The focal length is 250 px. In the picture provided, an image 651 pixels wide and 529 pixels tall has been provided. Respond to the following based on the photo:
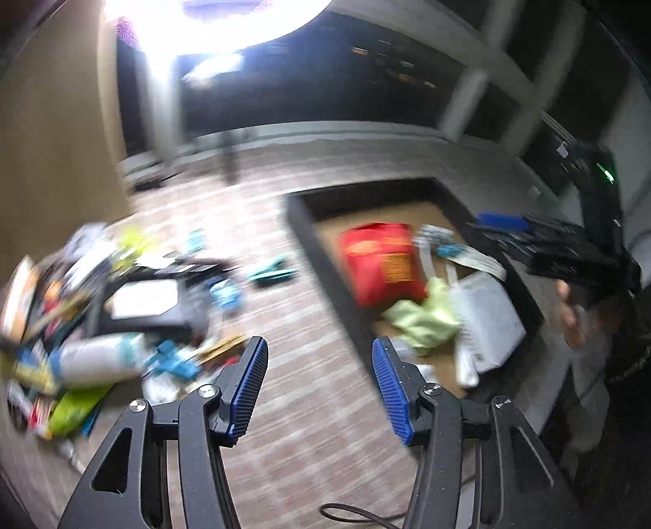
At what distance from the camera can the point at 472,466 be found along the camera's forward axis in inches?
8.11

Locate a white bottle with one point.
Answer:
(98, 358)

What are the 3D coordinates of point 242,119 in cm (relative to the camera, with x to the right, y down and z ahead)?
(-16.6, -32.9, 43.1)

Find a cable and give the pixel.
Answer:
(354, 513)

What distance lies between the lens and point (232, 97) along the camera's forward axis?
37.7cm

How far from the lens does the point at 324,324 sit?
280 millimetres

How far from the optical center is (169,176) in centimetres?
36.4

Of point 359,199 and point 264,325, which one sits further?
point 359,199

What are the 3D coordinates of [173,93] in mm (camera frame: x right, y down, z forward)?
(-250, -308, 281)

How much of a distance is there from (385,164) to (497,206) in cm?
35.5

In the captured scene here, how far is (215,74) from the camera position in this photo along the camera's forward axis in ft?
0.80

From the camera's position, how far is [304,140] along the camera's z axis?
494 mm

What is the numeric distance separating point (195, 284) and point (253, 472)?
20.8 centimetres

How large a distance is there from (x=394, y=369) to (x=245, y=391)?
5.6 centimetres

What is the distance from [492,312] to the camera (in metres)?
0.28

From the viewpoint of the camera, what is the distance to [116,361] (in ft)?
0.55

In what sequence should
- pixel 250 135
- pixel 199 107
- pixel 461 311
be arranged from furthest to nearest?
pixel 250 135 > pixel 199 107 > pixel 461 311

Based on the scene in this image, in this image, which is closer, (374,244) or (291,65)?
(374,244)

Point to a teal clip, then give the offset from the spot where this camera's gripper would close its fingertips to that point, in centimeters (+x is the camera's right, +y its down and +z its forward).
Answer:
(271, 274), offset (-5.9, -3.7, 15.8)

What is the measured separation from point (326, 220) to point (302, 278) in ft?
0.35
